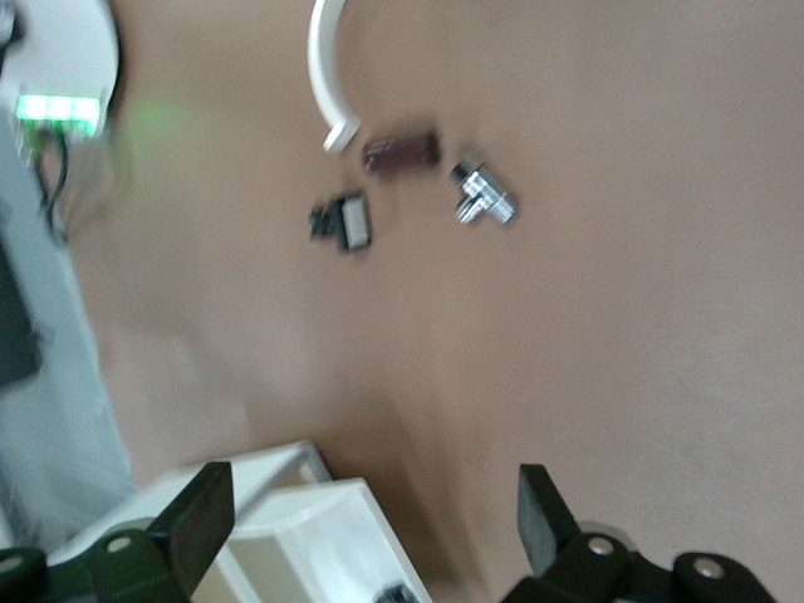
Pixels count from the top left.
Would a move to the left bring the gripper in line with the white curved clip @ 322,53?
Yes

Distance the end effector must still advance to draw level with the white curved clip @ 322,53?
26.6 cm

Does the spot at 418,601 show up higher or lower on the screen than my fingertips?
Lower

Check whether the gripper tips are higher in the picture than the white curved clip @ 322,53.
No

